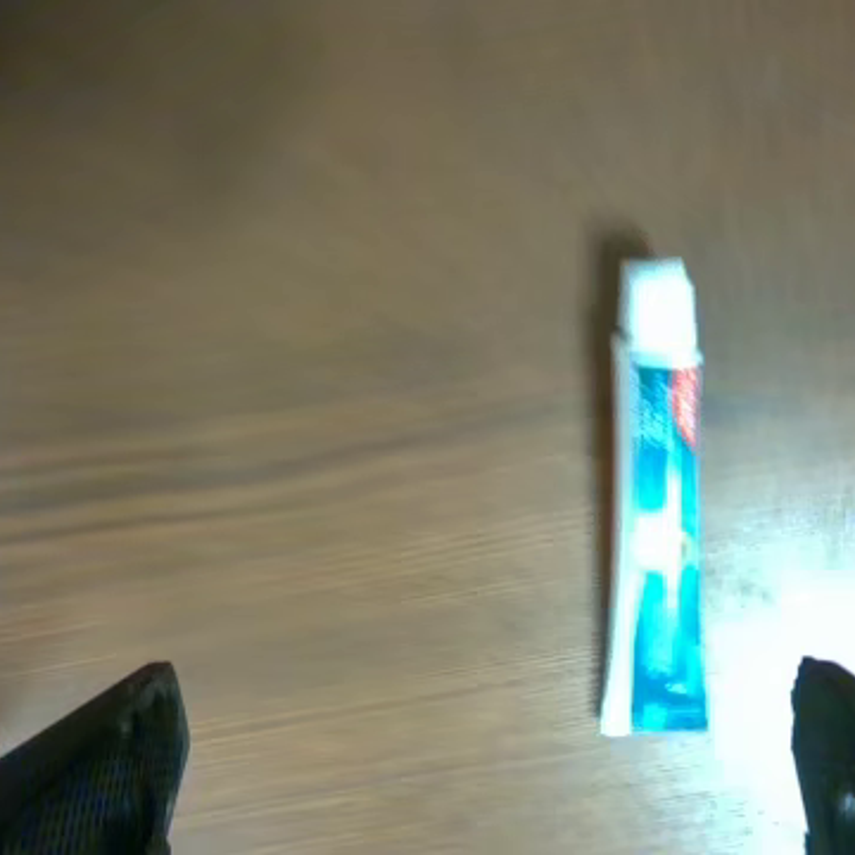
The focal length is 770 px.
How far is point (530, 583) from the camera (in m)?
0.240
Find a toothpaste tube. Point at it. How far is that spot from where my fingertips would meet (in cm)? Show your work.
Where the fingertips would meet: at (468, 707), depth ≈ 9.5 cm
Toothpaste tube: at (654, 678), depth ≈ 23.1 cm
Ahead = object depth − fingertip depth = 23.1 − 9.5 = 13.6 cm
Right of the fingertips ≈ 5.5 cm
Down from the fingertips ≈ 4.1 cm
Distance = √(ahead² + right² + down²) = √(13.6² + 5.5² + 4.1²) = 15.2 cm
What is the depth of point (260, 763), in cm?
25.0
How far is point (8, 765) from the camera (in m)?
0.068
